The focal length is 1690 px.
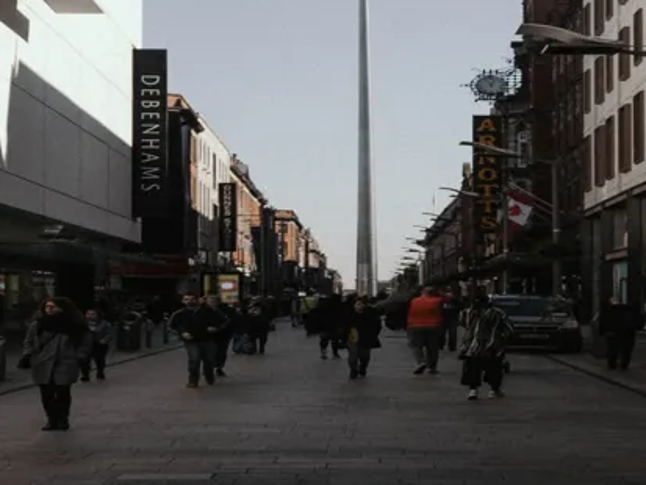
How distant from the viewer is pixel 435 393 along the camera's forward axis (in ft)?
79.9

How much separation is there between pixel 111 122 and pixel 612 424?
4524 centimetres

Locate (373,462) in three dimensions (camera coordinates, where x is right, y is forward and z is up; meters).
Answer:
(0.43, 14.42, -1.86)

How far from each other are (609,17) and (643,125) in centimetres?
889

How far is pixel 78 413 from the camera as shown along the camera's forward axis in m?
20.8

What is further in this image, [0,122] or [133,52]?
[133,52]

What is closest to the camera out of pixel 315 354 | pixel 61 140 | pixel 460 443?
pixel 460 443

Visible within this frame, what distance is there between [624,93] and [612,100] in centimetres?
285

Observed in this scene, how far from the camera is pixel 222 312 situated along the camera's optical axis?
27.4 meters

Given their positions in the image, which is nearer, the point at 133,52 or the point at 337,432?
the point at 337,432

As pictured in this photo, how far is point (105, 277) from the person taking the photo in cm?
6739

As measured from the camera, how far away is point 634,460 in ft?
48.0

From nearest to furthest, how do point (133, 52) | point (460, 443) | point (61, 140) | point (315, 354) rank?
point (460, 443) → point (315, 354) → point (61, 140) → point (133, 52)

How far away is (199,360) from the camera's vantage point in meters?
26.3

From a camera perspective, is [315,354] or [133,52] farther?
[133,52]

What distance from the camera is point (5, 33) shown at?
1722 inches

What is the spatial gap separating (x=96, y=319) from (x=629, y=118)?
29.5 meters

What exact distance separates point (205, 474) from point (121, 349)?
30.5 metres

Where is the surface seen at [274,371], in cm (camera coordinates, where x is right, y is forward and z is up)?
(-90, 3162, -240)

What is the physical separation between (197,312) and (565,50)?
6.89 metres

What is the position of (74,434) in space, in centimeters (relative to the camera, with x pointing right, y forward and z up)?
(-258, 1772, -198)

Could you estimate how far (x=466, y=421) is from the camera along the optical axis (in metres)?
19.0

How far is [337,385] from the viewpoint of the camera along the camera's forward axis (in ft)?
87.0
